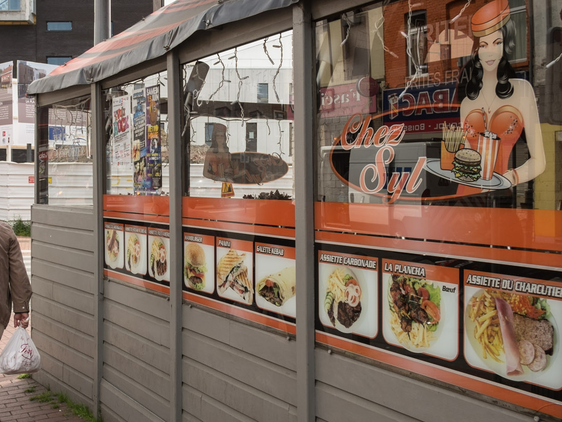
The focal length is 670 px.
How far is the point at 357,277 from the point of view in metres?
2.69

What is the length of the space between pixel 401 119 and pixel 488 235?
56cm

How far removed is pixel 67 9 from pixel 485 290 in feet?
117

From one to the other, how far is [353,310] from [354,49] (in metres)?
1.04

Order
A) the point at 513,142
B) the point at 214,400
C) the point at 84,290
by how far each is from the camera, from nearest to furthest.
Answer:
the point at 513,142, the point at 214,400, the point at 84,290

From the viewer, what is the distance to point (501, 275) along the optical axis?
2167 millimetres

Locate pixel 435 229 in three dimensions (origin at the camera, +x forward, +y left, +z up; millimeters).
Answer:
(2357, -523, -62)

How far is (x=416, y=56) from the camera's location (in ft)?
8.10

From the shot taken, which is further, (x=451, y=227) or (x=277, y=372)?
(x=277, y=372)

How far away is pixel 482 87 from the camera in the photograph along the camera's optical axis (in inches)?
87.9

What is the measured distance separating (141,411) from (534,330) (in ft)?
9.56

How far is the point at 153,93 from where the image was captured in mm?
4244

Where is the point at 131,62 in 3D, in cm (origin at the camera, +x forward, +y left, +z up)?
(415, 95, 94)

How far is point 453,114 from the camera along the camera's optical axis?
7.64ft

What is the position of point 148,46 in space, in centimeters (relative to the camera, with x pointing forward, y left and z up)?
(399, 81, 100)

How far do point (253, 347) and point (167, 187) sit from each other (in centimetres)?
129

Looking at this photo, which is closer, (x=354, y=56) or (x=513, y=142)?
(x=513, y=142)

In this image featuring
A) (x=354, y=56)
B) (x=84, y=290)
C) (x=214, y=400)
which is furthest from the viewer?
(x=84, y=290)

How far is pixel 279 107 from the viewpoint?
312 centimetres

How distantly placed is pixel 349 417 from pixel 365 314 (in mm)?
430

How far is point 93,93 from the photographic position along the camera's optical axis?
4.89 m

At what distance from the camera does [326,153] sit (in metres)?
2.81

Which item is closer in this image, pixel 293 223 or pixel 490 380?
pixel 490 380
